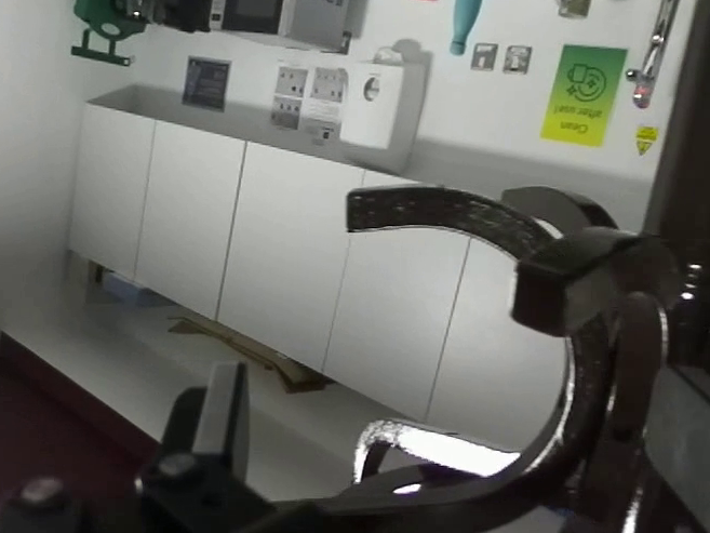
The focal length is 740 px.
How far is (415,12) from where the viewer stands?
2694mm

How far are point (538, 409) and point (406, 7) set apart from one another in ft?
4.910

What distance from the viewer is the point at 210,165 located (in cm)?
296.0

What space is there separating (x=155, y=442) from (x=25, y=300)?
1.321m

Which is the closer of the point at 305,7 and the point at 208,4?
the point at 305,7

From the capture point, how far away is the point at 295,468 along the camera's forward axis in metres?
2.395

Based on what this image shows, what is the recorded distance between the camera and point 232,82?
329.9 cm

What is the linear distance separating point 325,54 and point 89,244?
146.5cm

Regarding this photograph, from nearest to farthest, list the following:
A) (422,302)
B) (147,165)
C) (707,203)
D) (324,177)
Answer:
(707,203)
(422,302)
(324,177)
(147,165)

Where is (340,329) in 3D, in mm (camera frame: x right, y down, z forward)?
(-51, 218, 2555)

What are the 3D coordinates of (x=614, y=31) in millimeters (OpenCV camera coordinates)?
(757, -687, 2268)

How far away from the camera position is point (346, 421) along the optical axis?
266.2 cm

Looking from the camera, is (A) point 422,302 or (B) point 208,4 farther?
(B) point 208,4

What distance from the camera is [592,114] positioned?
2312 mm

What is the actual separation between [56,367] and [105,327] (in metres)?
0.461

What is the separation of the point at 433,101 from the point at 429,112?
4.3 centimetres

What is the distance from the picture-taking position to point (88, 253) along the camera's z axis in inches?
136.99

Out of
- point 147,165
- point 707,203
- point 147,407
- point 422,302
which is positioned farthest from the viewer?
point 147,165

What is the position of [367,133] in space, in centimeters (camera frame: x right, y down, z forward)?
(4.3, -48.1, 271.9)

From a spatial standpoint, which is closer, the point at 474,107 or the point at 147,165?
the point at 474,107

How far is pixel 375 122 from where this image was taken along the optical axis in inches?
106.08

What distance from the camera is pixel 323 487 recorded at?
2.319m

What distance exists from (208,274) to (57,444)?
88.4 cm
